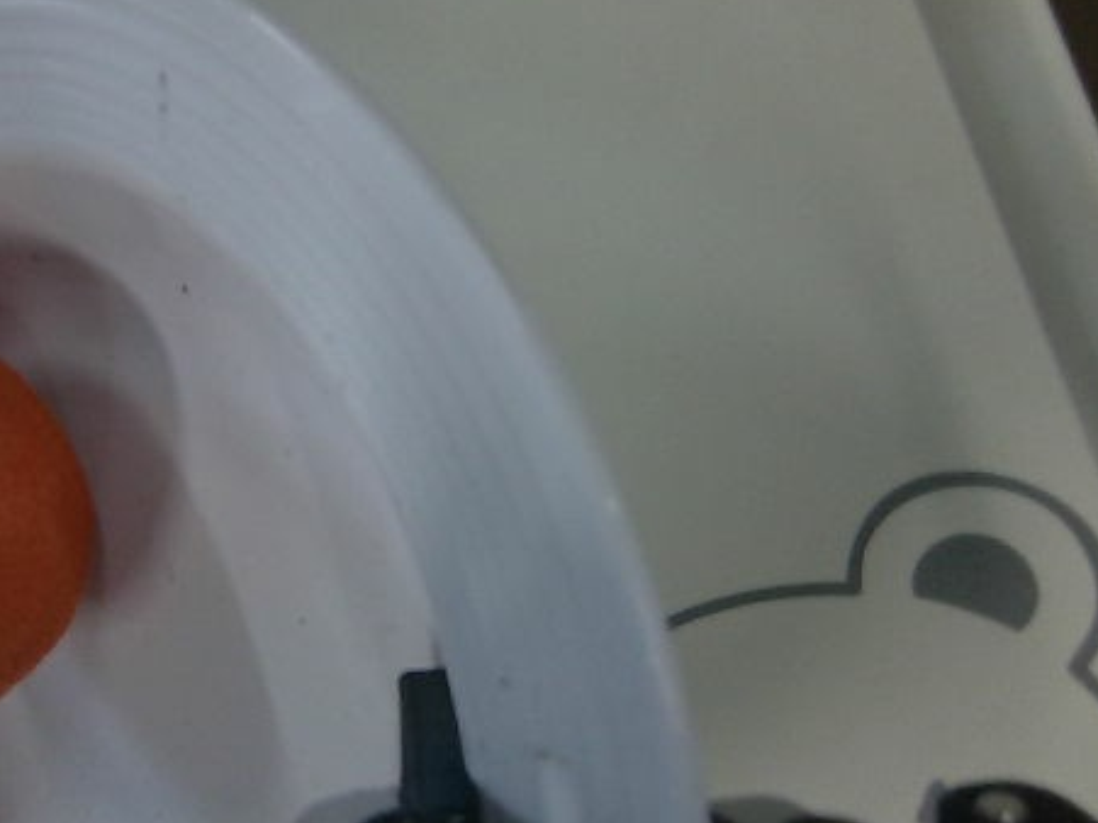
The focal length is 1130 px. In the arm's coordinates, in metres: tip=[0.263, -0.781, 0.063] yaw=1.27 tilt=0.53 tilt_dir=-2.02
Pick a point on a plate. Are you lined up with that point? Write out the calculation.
Plate: pixel (42, 142)
Going straight down, the gripper lands at: (600, 643)
Gap right in the image ≈ -0.050 m
Gap up in the image ≈ 0.086 m
Image right, in the arm's axes = (cos(yaw), sin(yaw)) = (cos(1.27), sin(1.27)) = (0.296, 0.955)
Image up, in the arm's axes = (-sin(yaw), cos(yaw)) = (-0.955, 0.296)
Move = gap right × image right + gap up × image up = -0.050 × (0.296, 0.955) + 0.086 × (-0.955, 0.296) = (-0.097, -0.022) m
Target = tip + move = (0.263, -0.781) + (-0.097, -0.022) = (0.166, -0.803) m
Distance to move = √((-0.097)² + (-0.022)²) = 0.099 m
Lined up (within 0.02 m)? 0.099 ≥ 0.02, so no
